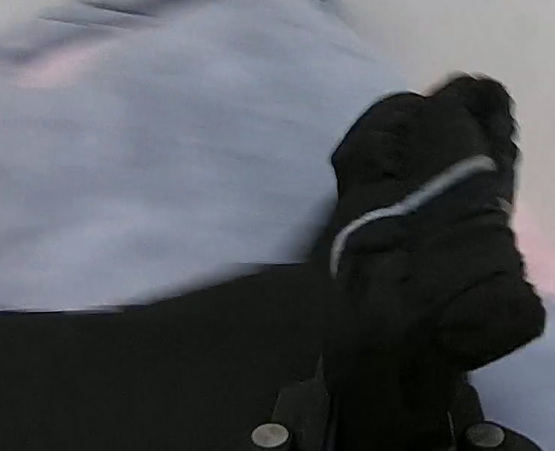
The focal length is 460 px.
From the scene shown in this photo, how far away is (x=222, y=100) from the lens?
32.9cm

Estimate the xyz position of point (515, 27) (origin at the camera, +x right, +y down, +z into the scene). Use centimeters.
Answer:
(23.0, -20.5, 38.3)

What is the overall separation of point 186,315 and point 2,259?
21.2 centimetres

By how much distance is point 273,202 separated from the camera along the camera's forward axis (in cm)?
27.1

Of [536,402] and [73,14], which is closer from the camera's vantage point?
[536,402]

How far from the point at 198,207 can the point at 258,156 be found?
50 mm

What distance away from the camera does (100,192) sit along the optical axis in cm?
33.6

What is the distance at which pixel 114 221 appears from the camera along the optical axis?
31.6cm

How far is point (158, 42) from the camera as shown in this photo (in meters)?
0.446

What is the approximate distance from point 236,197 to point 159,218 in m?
0.057

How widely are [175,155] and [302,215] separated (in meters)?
0.120

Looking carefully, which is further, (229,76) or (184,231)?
(229,76)

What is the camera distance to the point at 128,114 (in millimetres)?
373

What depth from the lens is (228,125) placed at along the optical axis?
315 millimetres

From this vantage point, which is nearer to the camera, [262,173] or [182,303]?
[182,303]

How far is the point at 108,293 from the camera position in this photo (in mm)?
284

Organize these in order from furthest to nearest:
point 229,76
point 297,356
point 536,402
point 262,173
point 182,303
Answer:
point 229,76 > point 262,173 > point 182,303 > point 297,356 > point 536,402

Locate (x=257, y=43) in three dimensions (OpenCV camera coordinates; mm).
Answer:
(-23, -156, 374)

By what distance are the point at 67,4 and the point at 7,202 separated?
0.475 meters

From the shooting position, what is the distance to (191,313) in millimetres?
239

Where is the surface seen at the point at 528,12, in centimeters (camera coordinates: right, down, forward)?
(23.6, -21.6, 36.4)

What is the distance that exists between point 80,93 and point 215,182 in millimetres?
246

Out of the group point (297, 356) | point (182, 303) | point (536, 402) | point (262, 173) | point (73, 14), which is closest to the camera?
point (536, 402)
